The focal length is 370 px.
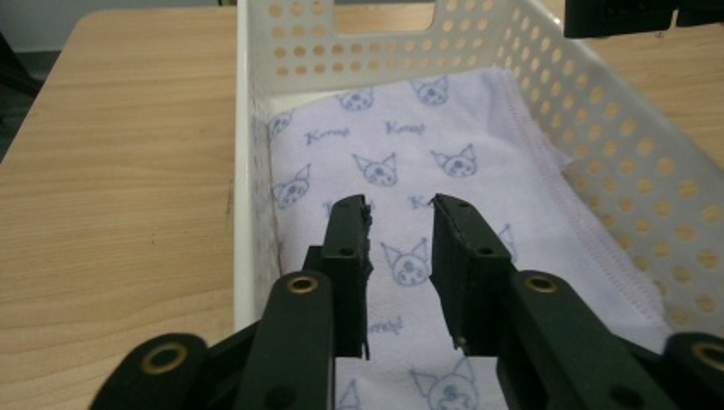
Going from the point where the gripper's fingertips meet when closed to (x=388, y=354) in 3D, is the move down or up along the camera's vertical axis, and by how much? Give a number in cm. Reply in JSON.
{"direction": "down", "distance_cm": 5.7}

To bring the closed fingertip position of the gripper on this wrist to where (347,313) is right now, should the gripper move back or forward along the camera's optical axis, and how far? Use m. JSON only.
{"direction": "back", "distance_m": 0.034}

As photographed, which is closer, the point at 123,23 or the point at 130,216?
the point at 130,216

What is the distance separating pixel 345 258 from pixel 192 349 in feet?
0.11

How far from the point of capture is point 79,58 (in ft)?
1.09

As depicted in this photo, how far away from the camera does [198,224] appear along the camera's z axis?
0.751 ft

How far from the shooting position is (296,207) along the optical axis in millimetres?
195

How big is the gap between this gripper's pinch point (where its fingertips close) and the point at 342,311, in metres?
0.04

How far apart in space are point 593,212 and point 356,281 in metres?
0.21

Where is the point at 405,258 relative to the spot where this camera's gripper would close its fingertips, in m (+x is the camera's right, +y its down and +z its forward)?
(0.012, 0.020, 0.074)

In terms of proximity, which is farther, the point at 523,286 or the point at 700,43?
the point at 700,43

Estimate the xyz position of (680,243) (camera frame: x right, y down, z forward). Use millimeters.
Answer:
(156, 19, 181)

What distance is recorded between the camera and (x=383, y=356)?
16.0 centimetres

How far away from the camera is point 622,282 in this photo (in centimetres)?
20.1

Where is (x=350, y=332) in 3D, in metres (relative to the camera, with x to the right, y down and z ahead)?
(-0.002, 0.027, 0.080)

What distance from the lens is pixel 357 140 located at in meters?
0.23

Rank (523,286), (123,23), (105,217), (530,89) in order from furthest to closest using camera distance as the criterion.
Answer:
(123,23) → (530,89) → (105,217) → (523,286)

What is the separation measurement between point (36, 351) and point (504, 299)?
0.22m

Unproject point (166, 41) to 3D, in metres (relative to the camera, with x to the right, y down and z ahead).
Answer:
(-0.190, -0.159, 0.357)

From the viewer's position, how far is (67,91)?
0.30 m

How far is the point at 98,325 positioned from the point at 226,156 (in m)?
0.13

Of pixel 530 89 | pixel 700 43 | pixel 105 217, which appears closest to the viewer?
pixel 105 217

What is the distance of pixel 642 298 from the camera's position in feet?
0.65

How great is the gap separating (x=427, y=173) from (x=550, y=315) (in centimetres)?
16.8

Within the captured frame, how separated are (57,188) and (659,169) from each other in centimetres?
35.4

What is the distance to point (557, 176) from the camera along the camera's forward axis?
237mm

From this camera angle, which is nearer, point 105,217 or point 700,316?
point 700,316
